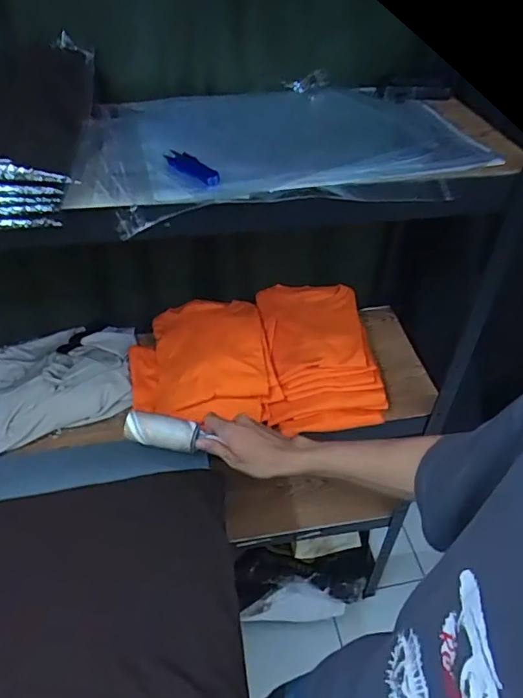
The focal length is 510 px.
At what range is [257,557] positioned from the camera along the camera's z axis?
1.496 m

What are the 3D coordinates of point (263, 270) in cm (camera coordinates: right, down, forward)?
(0.4, -15.3, 99.8)

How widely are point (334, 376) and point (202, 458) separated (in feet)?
0.928

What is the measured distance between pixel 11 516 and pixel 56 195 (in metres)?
0.484

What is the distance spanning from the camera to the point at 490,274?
27.60 inches

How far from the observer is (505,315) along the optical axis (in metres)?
1.097

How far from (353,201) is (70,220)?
30.1 cm

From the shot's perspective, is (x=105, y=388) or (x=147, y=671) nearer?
(x=147, y=671)

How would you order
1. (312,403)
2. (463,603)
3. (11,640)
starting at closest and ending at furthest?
(463,603) < (11,640) < (312,403)

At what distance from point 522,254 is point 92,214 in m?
0.550

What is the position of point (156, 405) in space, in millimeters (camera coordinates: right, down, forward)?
(-187, 100, 908)

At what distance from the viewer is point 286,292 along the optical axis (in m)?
1.048

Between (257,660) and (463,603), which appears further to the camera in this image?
(257,660)

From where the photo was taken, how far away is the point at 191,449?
2.457 ft

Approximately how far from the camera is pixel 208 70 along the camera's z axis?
2.880 feet

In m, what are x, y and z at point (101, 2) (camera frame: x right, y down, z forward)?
(-0.216, -0.466, 0.685)

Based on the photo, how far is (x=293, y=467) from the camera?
67.5 centimetres

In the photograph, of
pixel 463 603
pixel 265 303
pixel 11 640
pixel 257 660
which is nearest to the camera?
pixel 463 603

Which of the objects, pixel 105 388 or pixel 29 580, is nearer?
pixel 29 580

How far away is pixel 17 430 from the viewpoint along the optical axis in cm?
86.6

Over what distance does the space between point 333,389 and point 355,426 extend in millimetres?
77

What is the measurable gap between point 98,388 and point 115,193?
1.532 feet

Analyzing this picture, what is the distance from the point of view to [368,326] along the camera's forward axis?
3.715ft
